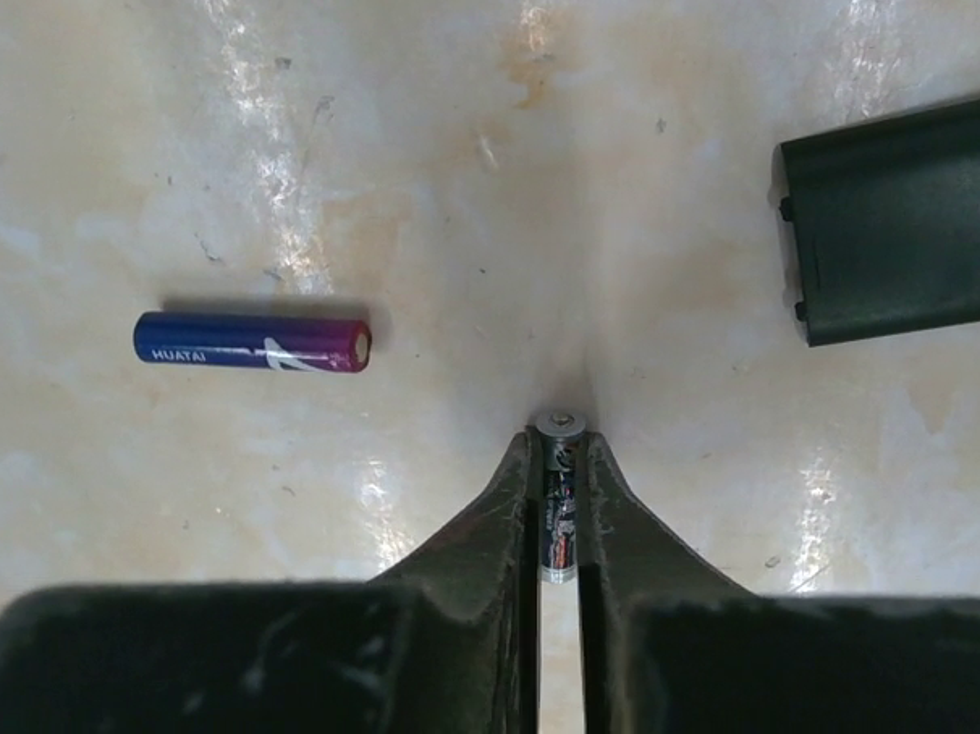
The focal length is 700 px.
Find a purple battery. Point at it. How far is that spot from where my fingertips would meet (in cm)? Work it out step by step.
Where the fingertips would meet: pixel (564, 447), depth: about 14.9 cm
Purple battery: pixel (190, 338), depth: about 13.3 cm
Forward = object depth - fingertip depth = 13.3 - 14.9 = -1.6 cm
Right of the fingertips: about -7.1 cm
Down from the fingertips: about -2.3 cm
Total distance = sqrt(forward^2 + right^2 + down^2) = sqrt((-1.6)^2 + (-7.1)^2 + (-2.3)^2) = 7.6 cm
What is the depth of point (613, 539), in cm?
9.0
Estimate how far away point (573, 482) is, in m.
0.128
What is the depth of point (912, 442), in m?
0.147
